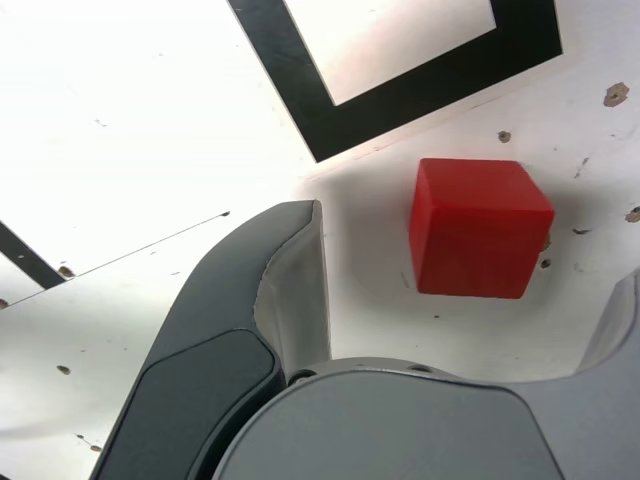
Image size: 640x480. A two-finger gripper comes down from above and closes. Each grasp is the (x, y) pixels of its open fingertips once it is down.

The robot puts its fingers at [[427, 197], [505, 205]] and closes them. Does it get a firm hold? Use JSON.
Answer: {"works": false, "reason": "too_narrow"}

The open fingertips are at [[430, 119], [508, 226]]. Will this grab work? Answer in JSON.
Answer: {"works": false, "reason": "finger_hits_object"}

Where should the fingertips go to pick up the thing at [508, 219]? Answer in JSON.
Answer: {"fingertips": [[360, 188], [559, 244]]}

